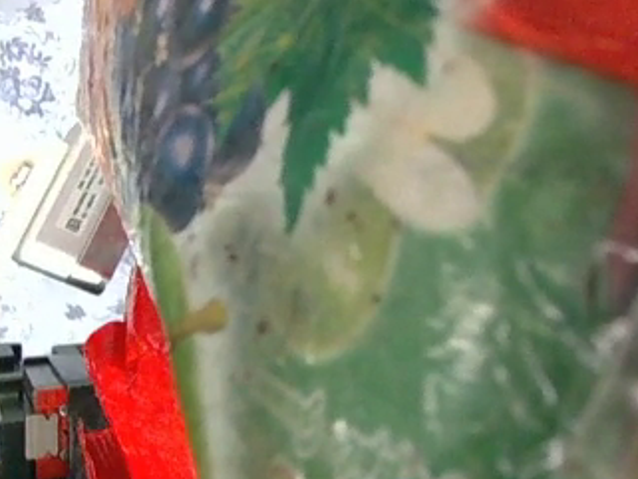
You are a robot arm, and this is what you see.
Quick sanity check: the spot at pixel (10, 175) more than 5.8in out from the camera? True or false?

True.

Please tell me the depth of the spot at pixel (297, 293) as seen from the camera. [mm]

61mm.

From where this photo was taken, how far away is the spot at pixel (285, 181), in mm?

61mm.

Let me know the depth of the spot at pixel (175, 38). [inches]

2.8in.

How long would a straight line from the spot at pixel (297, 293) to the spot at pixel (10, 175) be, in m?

0.162m.

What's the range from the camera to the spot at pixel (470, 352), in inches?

2.1in.

